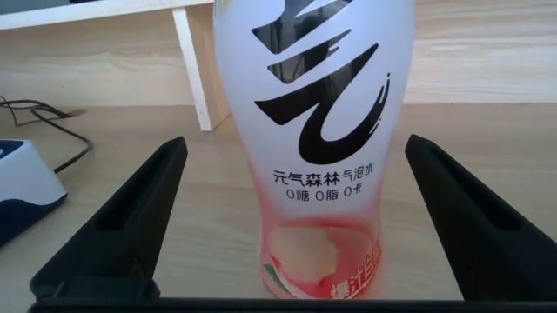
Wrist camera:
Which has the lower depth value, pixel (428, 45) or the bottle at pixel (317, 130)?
the bottle at pixel (317, 130)
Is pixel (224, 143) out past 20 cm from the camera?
yes
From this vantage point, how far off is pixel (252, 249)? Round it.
approximately 21 cm
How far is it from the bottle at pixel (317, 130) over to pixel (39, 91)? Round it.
approximately 75 cm
